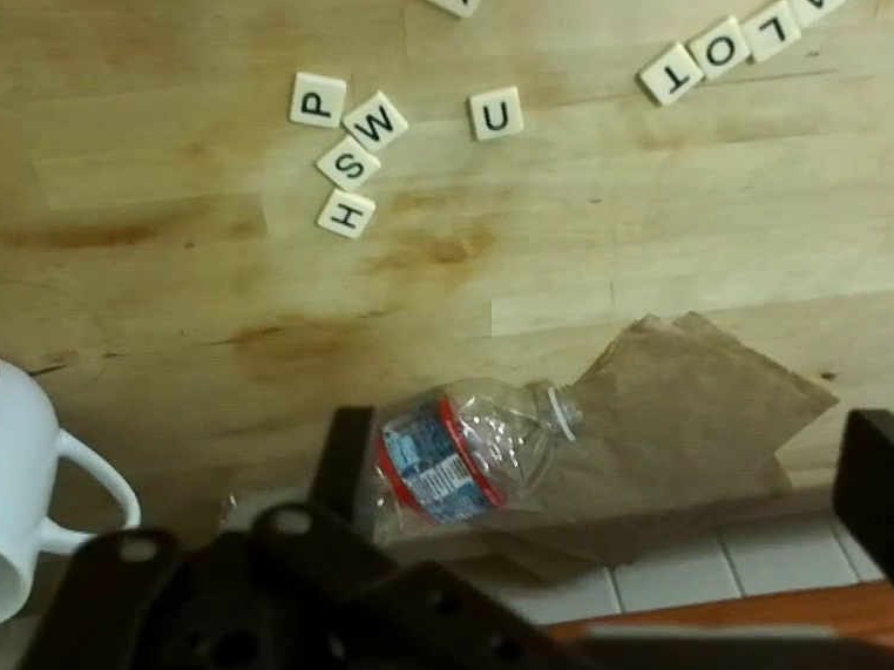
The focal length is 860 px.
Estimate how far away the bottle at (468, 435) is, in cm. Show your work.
Real span: about 6.5 cm
Edges: (455, 382), (487, 510)
Span in the image = sqrt((487 - 455)^2 + (510 - 382)^2) = 132 px
Distance = focal length * real span / span in the image = 860 * 6.5 / 132 = 42.3 cm
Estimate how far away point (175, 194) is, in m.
0.344
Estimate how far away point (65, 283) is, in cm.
36.5
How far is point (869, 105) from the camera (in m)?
0.360
